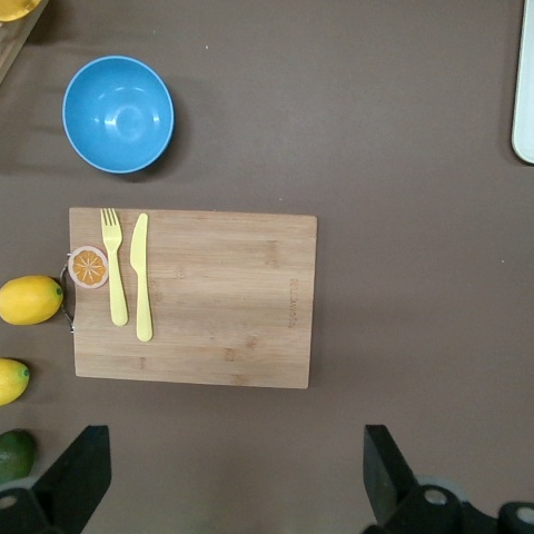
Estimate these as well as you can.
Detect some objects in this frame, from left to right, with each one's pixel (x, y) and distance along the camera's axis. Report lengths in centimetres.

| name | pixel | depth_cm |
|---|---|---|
| orange slice | [88, 266] | 57.7 |
| yellow fork | [111, 228] | 56.7 |
| blue bowl | [118, 112] | 54.7 |
| yellow knife | [139, 244] | 57.1 |
| wooden cutting board | [231, 295] | 57.9 |

